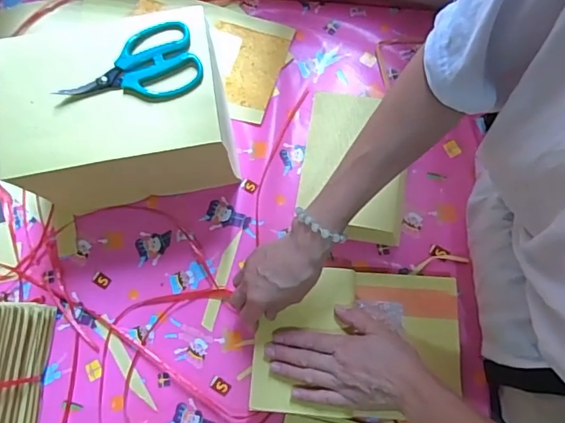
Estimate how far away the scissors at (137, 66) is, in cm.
49.5
